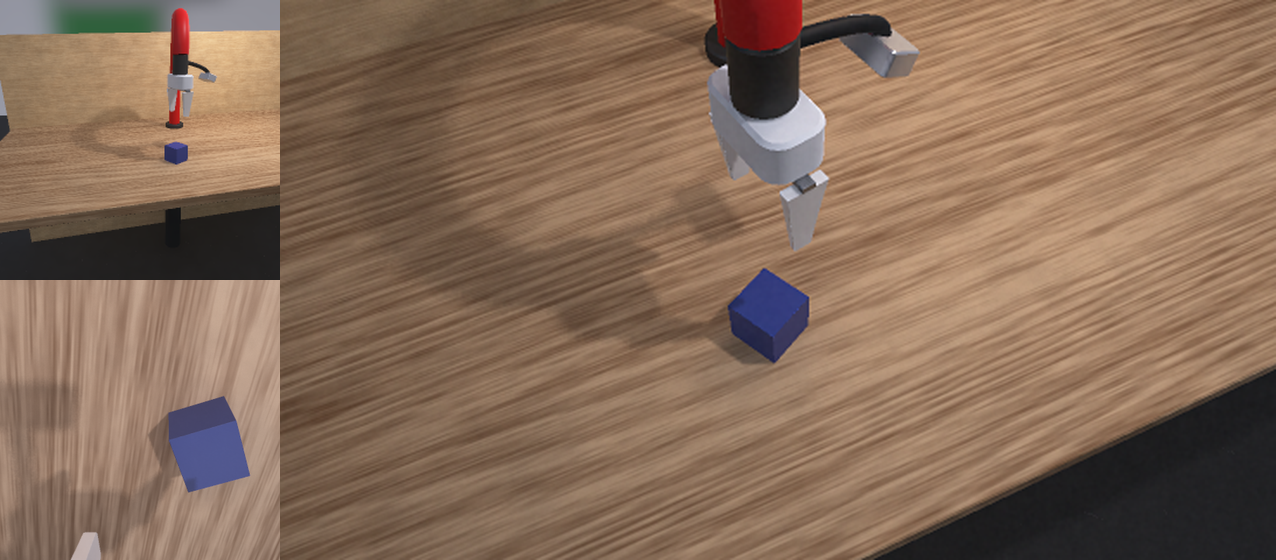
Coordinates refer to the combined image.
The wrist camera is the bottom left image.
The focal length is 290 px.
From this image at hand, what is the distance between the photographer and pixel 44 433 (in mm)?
309

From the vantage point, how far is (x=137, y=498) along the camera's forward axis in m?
0.336

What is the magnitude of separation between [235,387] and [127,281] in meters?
0.133

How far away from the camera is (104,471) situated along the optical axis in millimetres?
323

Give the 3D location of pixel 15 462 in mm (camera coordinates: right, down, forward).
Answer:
(-131, 45, 327)

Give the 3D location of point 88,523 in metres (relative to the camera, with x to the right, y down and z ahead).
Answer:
(-0.060, 0.125, 0.357)

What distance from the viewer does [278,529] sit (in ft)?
1.115

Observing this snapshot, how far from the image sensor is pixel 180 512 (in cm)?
33.9

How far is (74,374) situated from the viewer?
279 millimetres

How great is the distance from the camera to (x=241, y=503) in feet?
1.073

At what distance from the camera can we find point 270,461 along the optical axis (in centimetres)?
29.9

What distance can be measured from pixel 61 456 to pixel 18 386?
0.083 meters

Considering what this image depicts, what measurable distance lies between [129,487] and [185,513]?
2.93 inches

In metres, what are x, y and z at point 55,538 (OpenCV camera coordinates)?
(-0.102, 0.146, 0.372)

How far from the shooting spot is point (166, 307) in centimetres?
24.5
